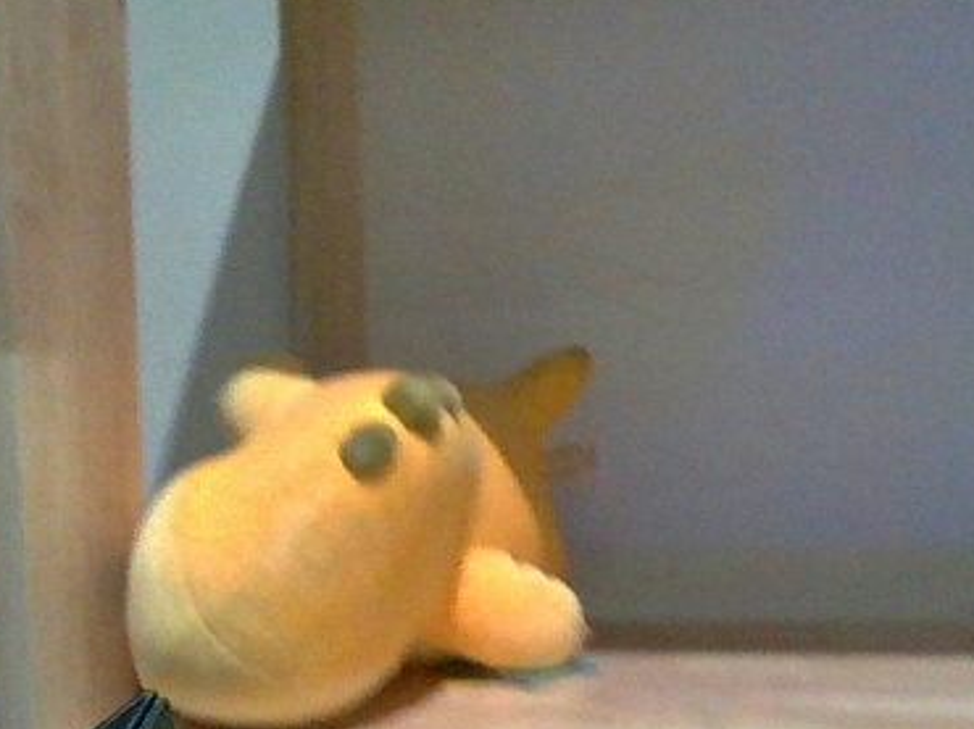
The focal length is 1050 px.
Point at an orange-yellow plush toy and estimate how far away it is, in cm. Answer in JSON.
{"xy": [372, 527], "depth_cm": 31.1}
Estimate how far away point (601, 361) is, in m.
0.558
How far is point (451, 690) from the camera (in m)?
0.367
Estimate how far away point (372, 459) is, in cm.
30.9
